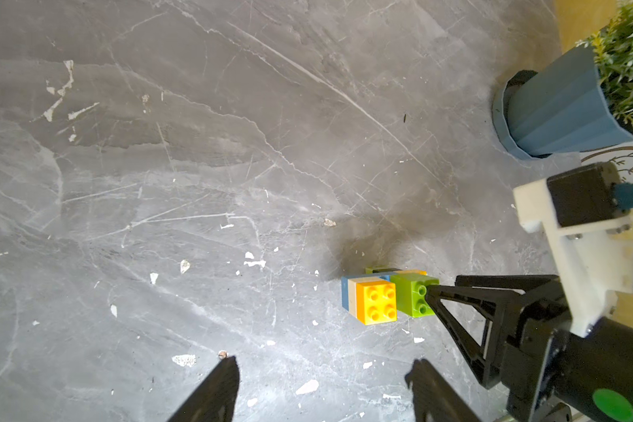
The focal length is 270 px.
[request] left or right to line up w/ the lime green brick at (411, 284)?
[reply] Should be right.
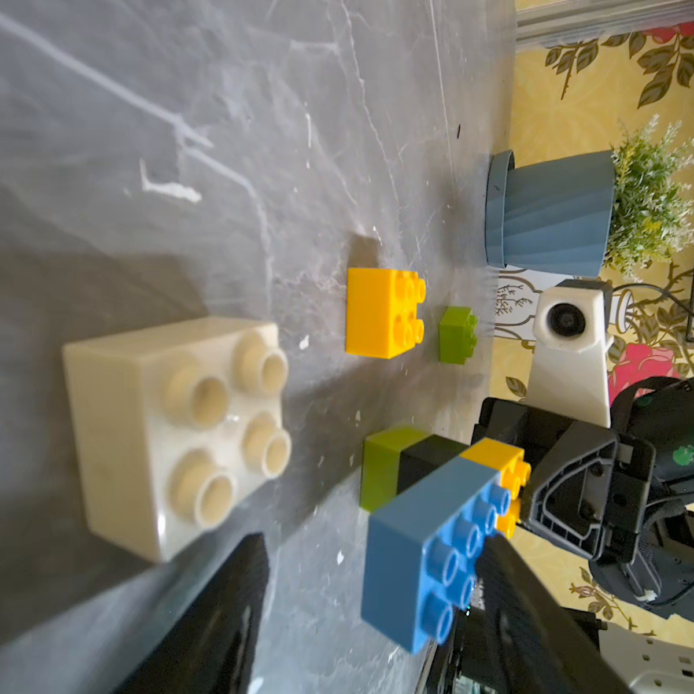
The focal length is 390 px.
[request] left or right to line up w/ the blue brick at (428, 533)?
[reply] Should be right.
